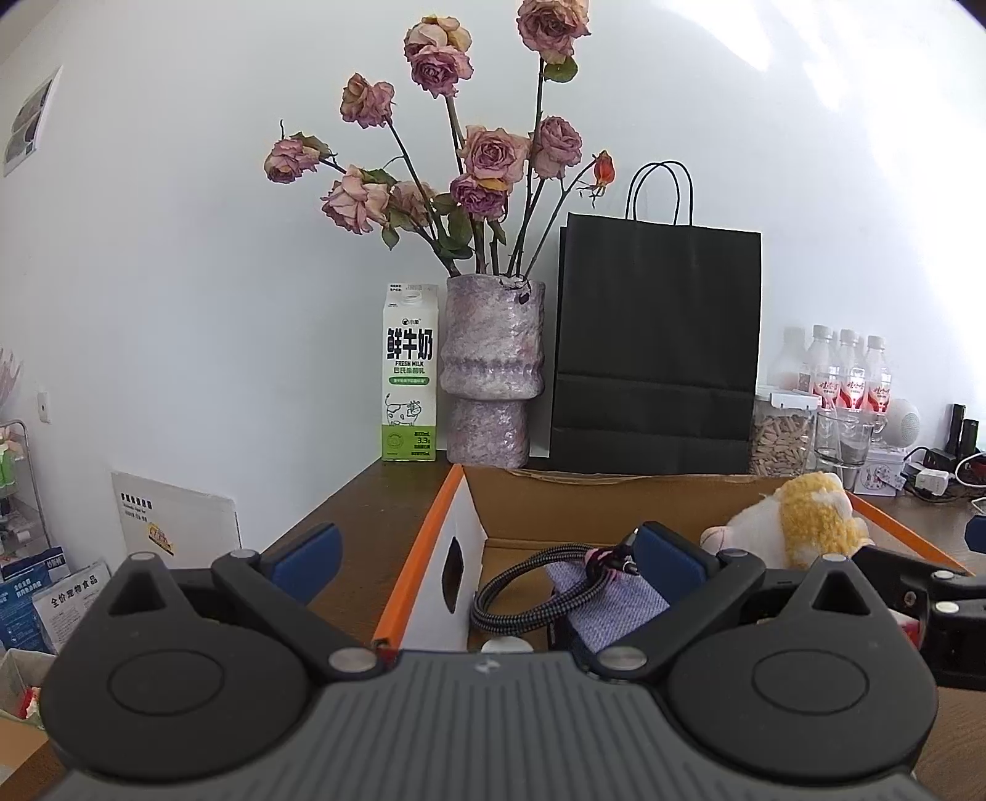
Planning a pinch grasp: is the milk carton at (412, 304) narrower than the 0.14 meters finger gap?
Yes.

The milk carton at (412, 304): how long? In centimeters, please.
23.3 centimeters, roughly.

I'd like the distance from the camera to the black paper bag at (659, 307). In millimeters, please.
The depth is 522 millimeters.

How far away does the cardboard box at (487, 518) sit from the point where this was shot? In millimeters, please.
Estimated at 370 millimeters.

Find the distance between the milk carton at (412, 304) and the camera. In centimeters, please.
Around 57.6 centimeters.

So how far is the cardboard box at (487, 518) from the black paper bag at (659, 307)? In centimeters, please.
roughly 33.3 centimeters

